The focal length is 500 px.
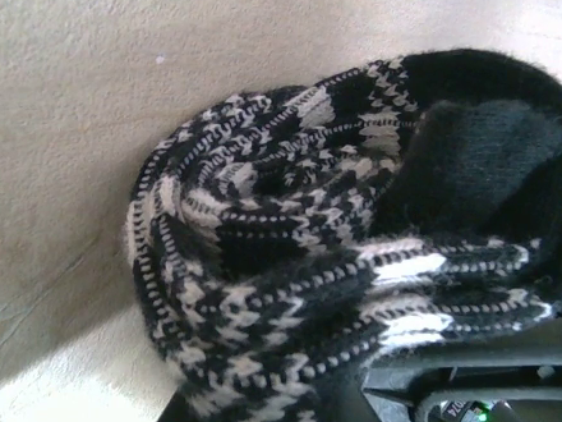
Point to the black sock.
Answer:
(364,247)

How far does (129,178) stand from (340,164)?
0.124 feet

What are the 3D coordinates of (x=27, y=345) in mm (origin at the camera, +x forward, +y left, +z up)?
(86, 45, -24)

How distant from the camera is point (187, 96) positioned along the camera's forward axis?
3.60 inches

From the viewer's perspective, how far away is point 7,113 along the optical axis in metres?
0.069

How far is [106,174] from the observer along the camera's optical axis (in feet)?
0.279

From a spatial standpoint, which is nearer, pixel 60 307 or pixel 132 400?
pixel 60 307

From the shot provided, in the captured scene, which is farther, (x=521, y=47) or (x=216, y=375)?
(x=521, y=47)

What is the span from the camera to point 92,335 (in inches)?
3.79

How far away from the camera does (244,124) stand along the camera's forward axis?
3.71 inches

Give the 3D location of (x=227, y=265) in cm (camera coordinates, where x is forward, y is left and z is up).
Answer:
(7.8, 0.8, -0.8)

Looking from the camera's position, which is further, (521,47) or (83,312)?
(521,47)

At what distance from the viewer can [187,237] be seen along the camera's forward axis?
0.076 metres

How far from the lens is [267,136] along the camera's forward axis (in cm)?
9.4

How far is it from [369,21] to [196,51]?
0.055 m

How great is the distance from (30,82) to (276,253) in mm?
44

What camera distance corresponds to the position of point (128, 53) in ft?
0.260

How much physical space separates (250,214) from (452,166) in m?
0.030
